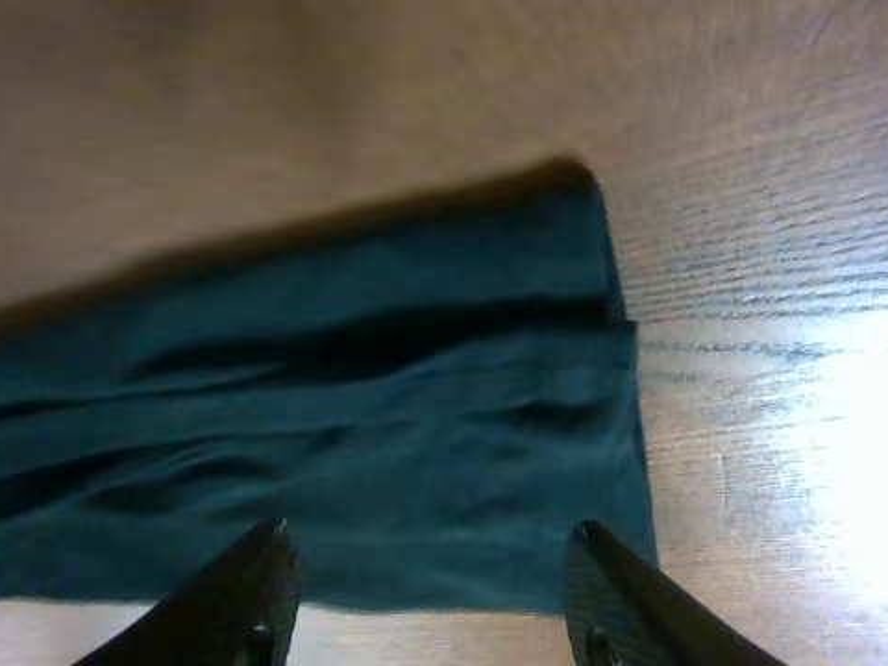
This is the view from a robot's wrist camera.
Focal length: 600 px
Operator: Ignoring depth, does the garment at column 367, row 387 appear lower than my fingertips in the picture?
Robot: nope
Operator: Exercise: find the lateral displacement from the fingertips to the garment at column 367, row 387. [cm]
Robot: left 2cm
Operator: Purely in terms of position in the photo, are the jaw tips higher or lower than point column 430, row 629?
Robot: higher
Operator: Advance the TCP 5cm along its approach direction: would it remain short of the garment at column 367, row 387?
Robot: yep
